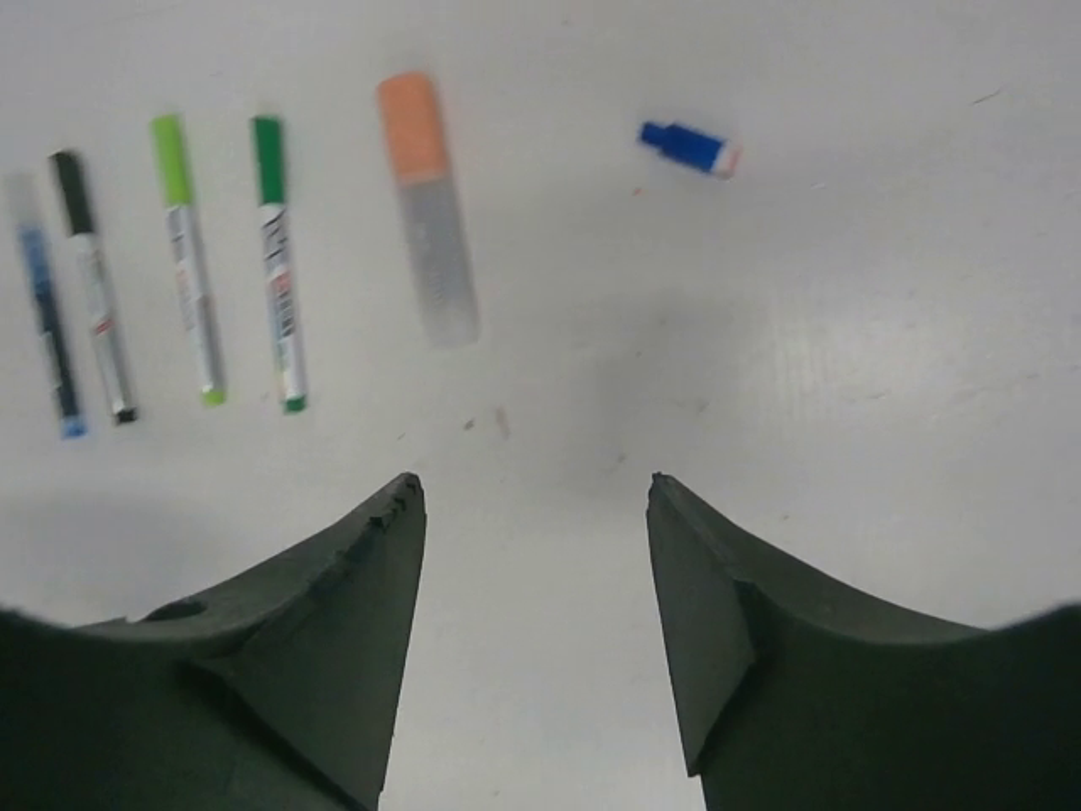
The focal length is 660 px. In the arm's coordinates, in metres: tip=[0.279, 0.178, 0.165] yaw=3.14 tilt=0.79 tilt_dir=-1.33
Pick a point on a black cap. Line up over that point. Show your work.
Black cap: pixel (65, 161)
Where the gripper would land: (617, 410)
Error right in the image ≈ -0.283 m
Error up in the image ≈ 0.121 m
Image right, in the arm's axes = (cos(yaw), sin(yaw)) = (cos(3.14), sin(3.14)) = (-1.000, 0.002)
Image up, in the arm's axes = (-sin(yaw), cos(yaw)) = (-0.002, -1.000)
Move = error right × image right + error up × image up = -0.283 × (-1.000, 0.002) + 0.121 × (-0.002, -1.000) = (0.283, -0.122) m
Target = tip + move = (0.279, 0.178) + (0.283, -0.122) = (0.562, 0.056) m
Length of the move = √(0.283² + (-0.122)²) = 0.308 m
Lined up already (within 0.02 m)? 0.308 ≥ 0.02, so no
